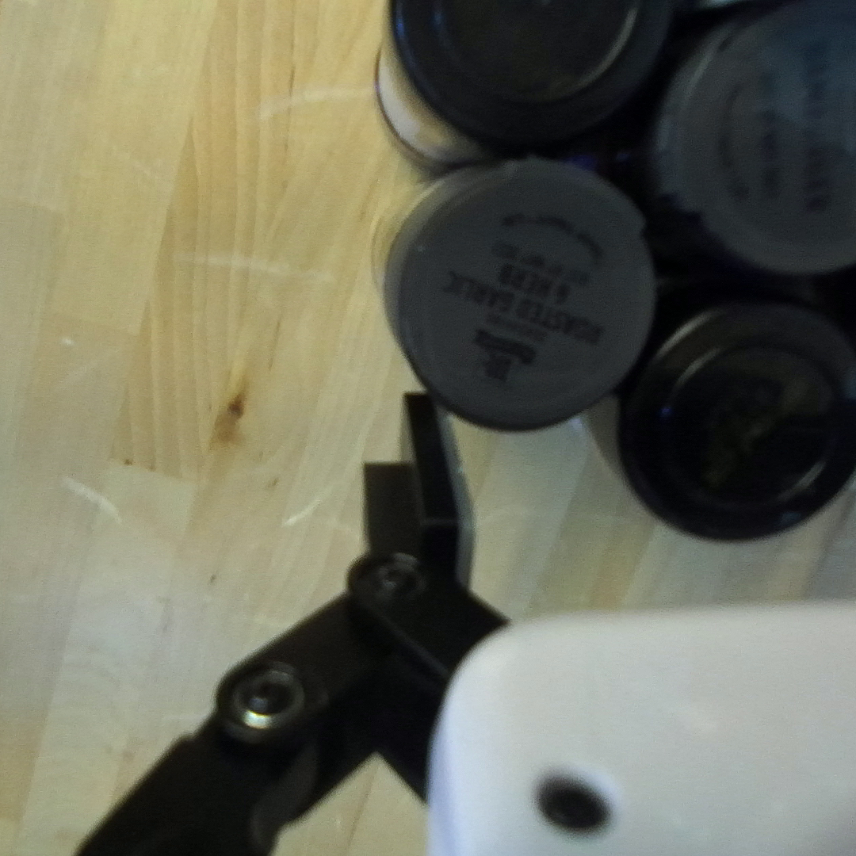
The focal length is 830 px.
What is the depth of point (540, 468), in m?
0.26
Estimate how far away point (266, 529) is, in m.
0.26
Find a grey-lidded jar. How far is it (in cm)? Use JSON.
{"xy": [521, 293], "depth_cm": 13.2}
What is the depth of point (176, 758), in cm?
9.9
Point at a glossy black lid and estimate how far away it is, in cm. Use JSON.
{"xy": [747, 419], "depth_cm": 14.3}
